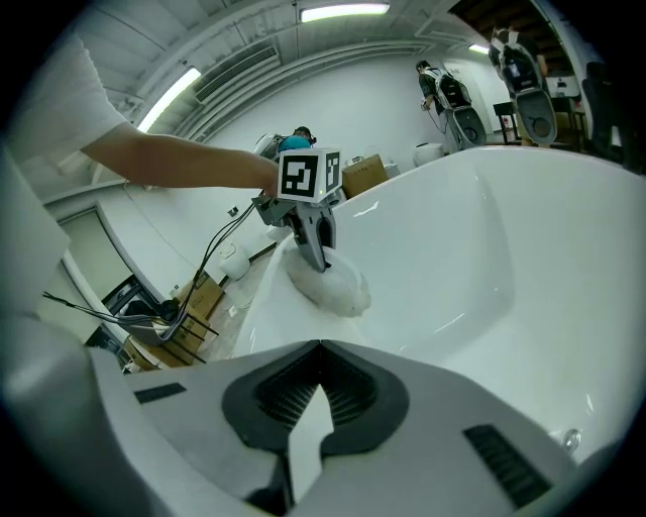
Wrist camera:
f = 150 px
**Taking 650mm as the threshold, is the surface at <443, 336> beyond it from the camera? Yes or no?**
no

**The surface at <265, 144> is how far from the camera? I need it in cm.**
125.0cm

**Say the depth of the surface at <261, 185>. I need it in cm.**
22.9cm

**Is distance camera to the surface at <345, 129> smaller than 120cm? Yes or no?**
no

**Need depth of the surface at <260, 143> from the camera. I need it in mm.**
1258mm

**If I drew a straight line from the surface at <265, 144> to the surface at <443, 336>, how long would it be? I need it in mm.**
1909mm

